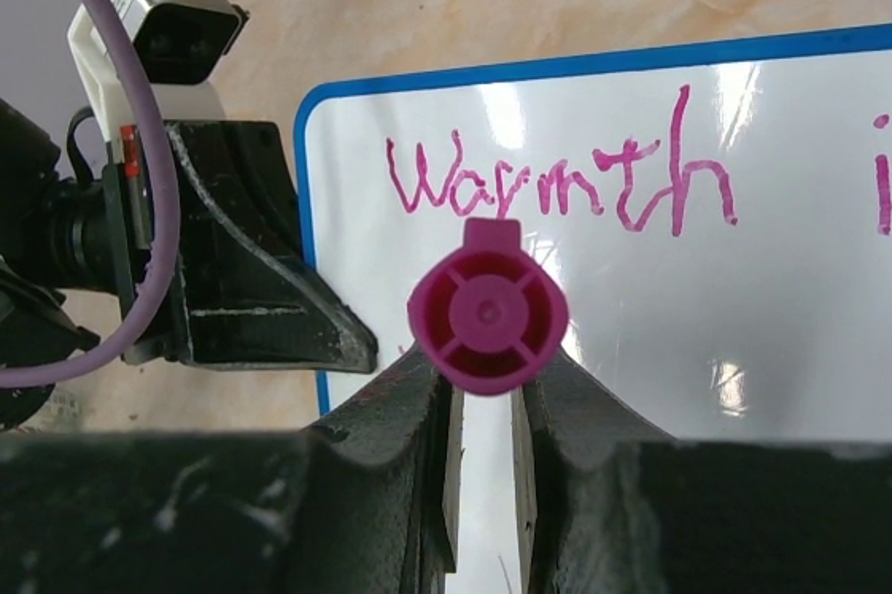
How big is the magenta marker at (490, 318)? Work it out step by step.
True span ~ 1.8 cm
Endpoints: (450, 253), (529, 381)
Span in the image = sqrt((529 - 450)**2 + (381 - 253)**2) = 150 px
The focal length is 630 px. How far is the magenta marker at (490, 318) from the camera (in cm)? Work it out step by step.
Depth = focal length * true span / span in the image = 630 * 1.8 / 150 = 7.6 cm
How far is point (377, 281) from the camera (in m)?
0.232
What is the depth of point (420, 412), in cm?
8.4
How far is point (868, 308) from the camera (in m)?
0.146
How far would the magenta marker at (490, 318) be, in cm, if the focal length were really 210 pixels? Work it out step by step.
Depth = focal length * true span / span in the image = 210 * 1.8 / 150 = 2.5 cm
